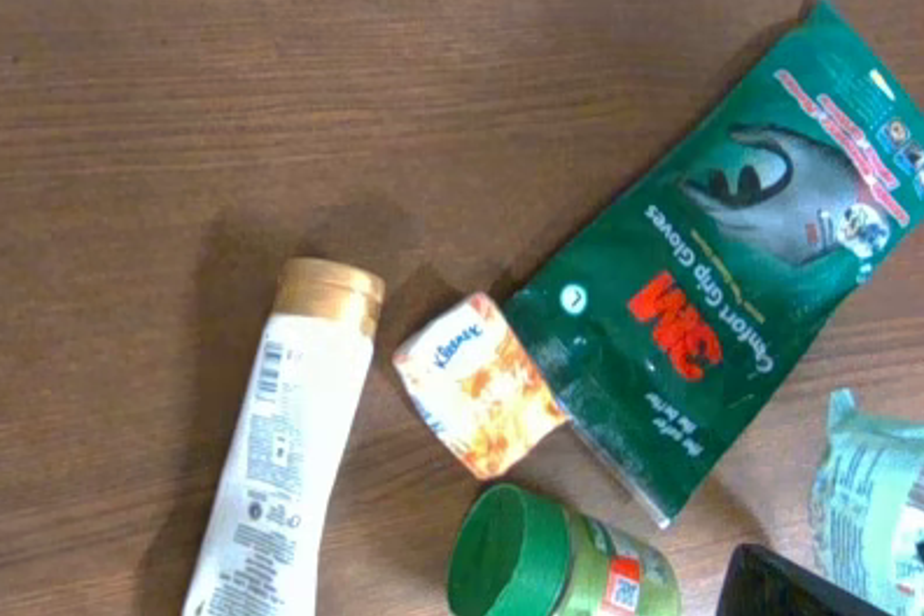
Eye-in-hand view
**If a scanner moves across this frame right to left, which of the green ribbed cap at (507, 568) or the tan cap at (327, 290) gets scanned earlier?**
The green ribbed cap.

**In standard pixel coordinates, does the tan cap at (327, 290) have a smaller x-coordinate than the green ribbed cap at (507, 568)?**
Yes.

